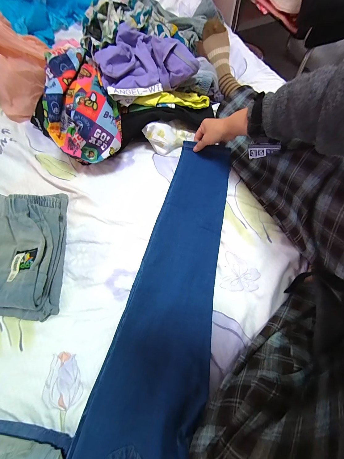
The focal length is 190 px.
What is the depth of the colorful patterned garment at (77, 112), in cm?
47.9
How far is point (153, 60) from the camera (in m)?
0.418
